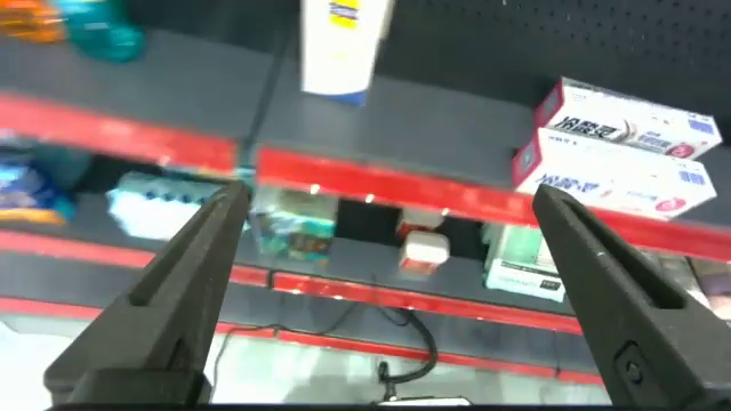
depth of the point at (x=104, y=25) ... 14 inches.
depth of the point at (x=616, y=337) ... 3 inches.
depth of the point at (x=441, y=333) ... 43 inches.
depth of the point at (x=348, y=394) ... 43 inches.
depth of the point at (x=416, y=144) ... 16 inches.
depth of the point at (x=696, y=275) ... 35 inches.
